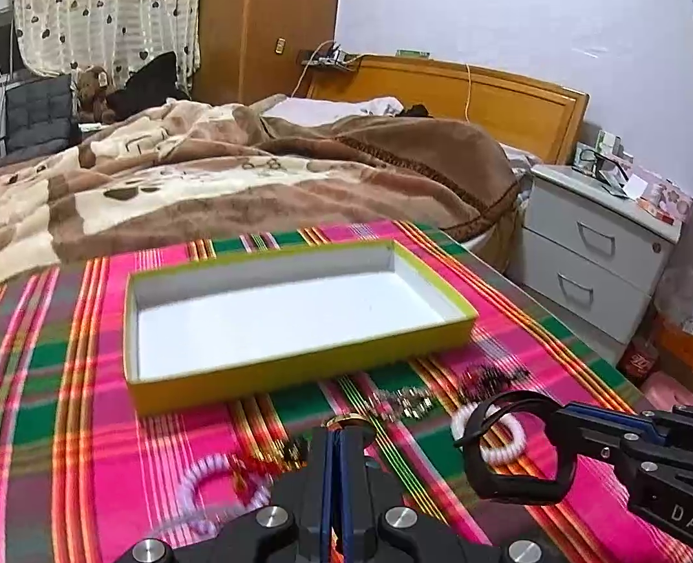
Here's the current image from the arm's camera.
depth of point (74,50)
Approx. 170.5 centimeters
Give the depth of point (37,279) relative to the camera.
Approx. 36.2 centimeters
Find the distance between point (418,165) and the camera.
Approx. 99.9 centimeters
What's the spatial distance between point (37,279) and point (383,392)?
Approx. 40.6 centimeters
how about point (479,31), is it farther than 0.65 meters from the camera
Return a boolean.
True
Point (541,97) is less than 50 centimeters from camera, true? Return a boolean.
False
